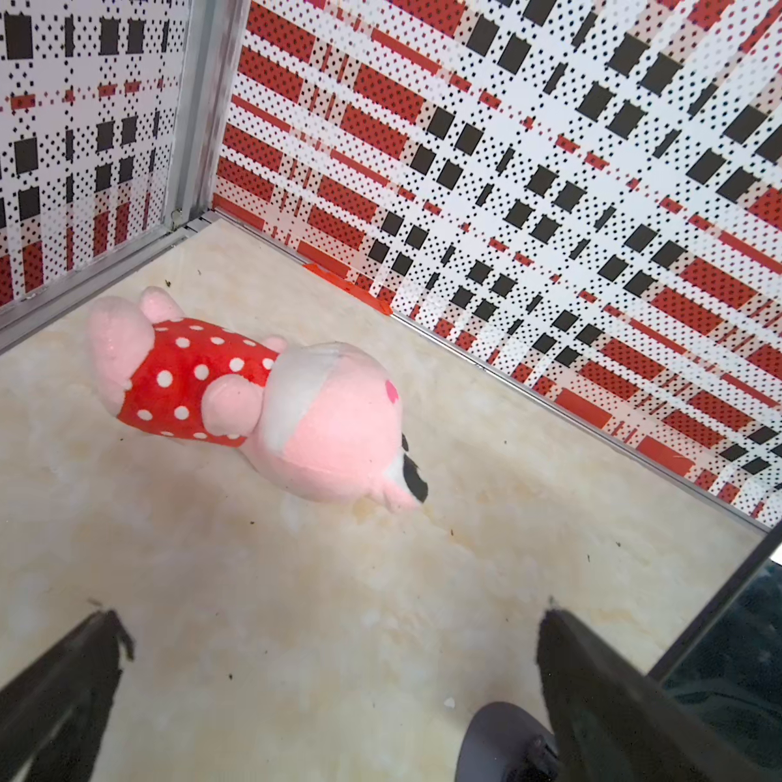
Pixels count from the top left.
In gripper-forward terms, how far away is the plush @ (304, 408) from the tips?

0.140 metres

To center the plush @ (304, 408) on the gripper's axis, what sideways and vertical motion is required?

left: 0.010 metres; down: 0.026 metres

